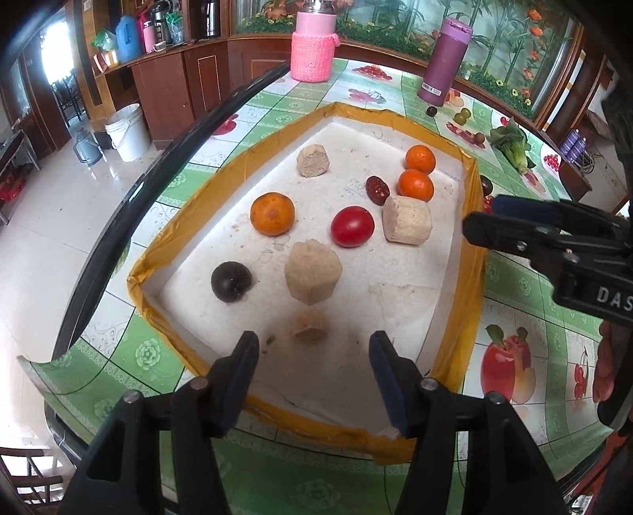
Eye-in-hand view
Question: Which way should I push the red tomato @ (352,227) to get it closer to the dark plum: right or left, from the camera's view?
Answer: left

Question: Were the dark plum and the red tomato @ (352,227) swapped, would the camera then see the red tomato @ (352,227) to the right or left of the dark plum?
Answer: left

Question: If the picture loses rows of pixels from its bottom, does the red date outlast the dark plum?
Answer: yes

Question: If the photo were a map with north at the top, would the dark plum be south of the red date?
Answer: yes

